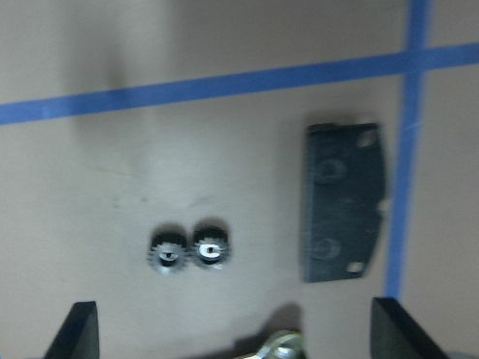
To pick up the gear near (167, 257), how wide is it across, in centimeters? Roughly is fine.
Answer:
2 cm
